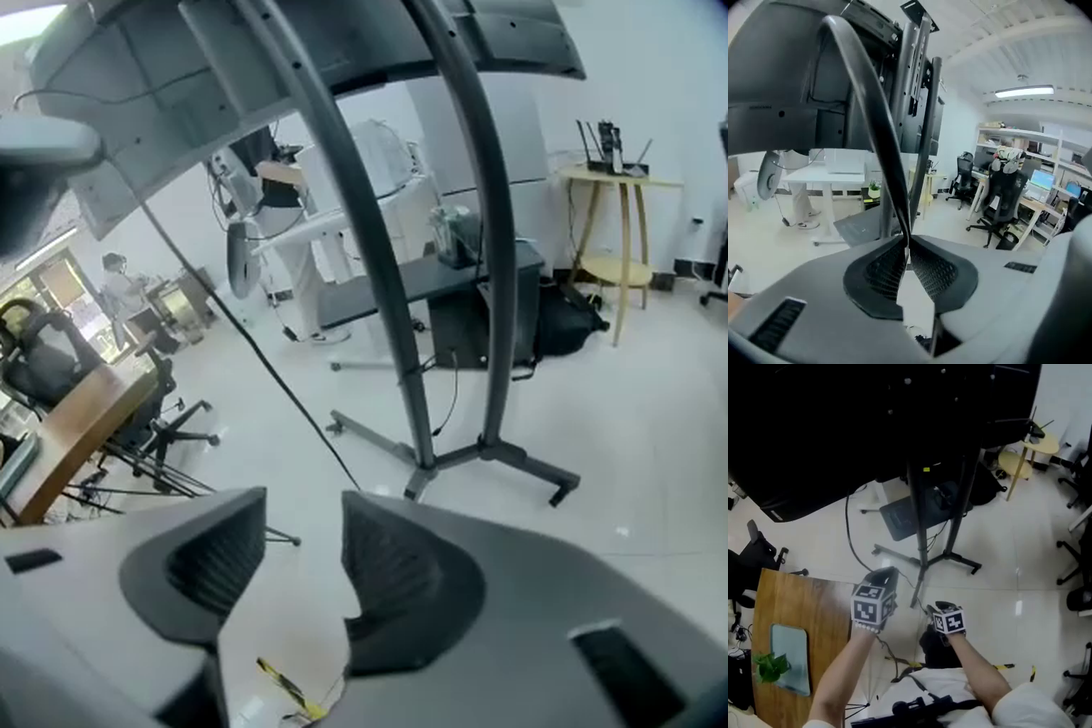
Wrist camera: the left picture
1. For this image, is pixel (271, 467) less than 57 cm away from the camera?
nope
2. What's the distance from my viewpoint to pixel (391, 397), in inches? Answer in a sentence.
The camera is separated from pixel (391, 397) by 44.5 in.
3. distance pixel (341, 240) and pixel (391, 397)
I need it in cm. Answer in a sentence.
Taking depth into account, pixel (341, 240) and pixel (391, 397) are 70.8 cm apart.
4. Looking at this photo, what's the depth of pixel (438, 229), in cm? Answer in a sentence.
From where the picture was taken, pixel (438, 229) is about 51.2 cm away.
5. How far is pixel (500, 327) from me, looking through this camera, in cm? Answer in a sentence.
Looking through the camera, pixel (500, 327) is about 46.0 cm away.
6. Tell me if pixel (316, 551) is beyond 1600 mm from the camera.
nope
